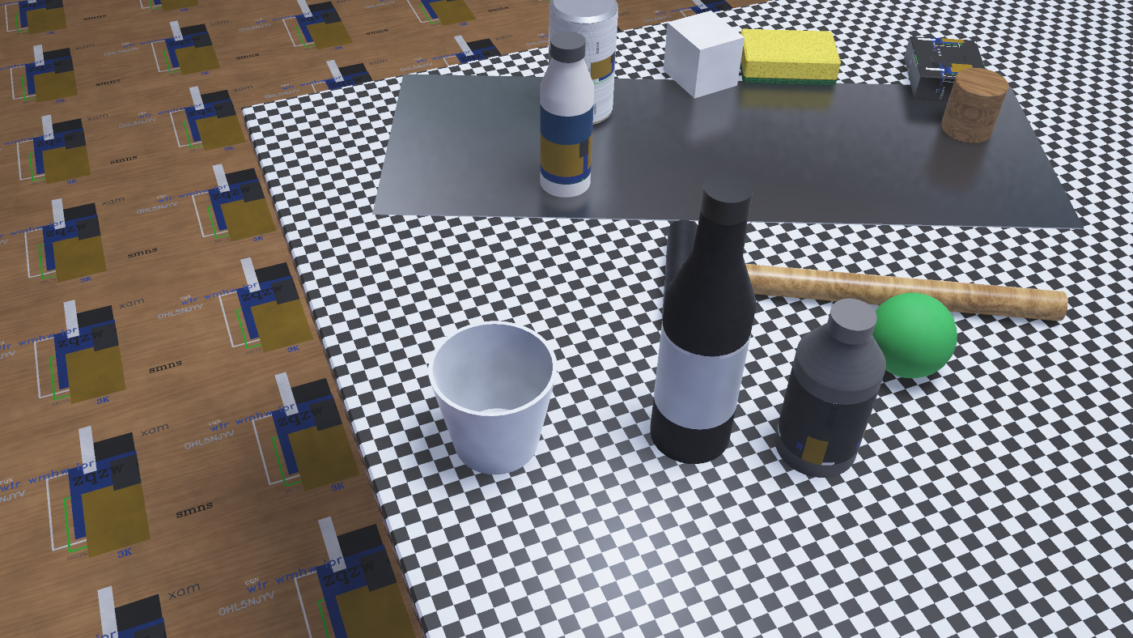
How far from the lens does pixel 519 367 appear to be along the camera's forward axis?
2.549ft

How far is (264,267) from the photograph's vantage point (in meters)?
1.926

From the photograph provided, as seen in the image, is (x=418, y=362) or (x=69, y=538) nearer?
(x=418, y=362)

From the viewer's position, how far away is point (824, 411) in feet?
2.363

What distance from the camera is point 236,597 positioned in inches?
57.17

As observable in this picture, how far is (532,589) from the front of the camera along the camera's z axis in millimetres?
700

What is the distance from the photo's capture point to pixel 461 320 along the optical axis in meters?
0.877

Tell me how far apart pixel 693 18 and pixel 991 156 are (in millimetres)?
335

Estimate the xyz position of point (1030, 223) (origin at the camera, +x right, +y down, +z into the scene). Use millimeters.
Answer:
(428, -88, 978)

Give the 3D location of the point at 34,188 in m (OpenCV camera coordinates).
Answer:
(-1.043, -0.256, 2.078)

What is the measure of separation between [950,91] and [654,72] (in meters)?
0.311

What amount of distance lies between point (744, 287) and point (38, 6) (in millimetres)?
2476

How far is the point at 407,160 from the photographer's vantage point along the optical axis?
1029 millimetres

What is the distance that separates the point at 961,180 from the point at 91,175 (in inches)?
67.80

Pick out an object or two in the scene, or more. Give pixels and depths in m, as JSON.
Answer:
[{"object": "box", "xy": [938, 65], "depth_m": 1.117}, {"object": "ball", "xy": [914, 334], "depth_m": 0.794}]

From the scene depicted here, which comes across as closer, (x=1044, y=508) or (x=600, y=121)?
(x=1044, y=508)

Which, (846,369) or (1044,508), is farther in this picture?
(1044,508)

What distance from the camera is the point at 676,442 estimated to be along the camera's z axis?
2.504ft
